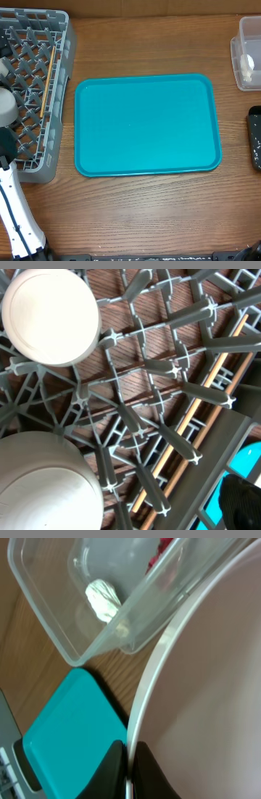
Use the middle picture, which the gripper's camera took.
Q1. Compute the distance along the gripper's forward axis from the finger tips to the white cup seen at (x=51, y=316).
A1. 7.3cm

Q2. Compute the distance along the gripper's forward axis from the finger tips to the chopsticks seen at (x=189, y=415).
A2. 15.3cm

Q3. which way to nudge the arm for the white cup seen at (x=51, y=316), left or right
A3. left

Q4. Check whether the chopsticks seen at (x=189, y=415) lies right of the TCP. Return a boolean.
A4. true

